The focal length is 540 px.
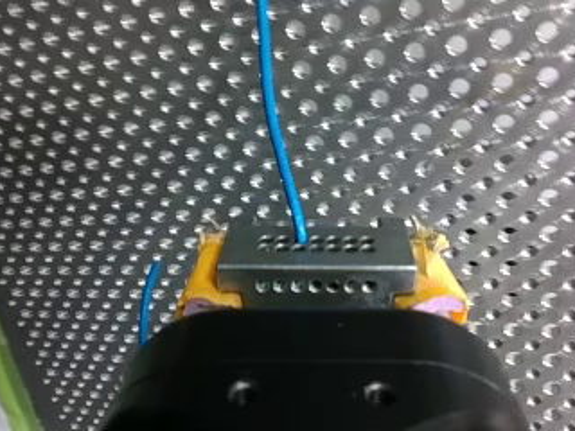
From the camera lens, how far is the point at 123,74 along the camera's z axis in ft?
1.11

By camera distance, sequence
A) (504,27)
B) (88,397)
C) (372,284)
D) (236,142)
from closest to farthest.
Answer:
(372,284) < (504,27) < (236,142) < (88,397)

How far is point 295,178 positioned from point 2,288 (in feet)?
0.96

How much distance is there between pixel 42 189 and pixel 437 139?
0.28 m

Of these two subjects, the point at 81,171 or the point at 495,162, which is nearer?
the point at 495,162

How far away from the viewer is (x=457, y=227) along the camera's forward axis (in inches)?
11.48

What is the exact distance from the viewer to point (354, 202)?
31.1 cm

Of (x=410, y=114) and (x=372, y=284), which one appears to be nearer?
(x=372, y=284)

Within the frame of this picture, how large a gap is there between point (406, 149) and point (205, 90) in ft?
0.40

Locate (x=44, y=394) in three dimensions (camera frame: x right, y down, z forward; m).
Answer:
(-0.220, 0.162, 0.501)

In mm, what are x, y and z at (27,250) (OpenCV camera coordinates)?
(-200, 27, 432)

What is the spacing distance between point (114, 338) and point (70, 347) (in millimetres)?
49

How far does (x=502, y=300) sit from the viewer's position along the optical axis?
0.30m

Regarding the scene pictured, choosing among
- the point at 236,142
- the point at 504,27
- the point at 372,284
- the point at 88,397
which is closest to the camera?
the point at 372,284

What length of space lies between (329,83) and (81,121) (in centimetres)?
17.3

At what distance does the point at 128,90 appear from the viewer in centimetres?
34.1

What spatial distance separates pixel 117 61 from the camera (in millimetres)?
337

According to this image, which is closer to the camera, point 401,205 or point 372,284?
point 372,284

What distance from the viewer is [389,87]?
0.914ft

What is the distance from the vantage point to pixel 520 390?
313 millimetres

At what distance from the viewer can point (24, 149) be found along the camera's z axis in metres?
0.39

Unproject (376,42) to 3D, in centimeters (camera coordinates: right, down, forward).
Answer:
(4.5, -8.7, 27.4)

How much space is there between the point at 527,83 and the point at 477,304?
0.12 meters
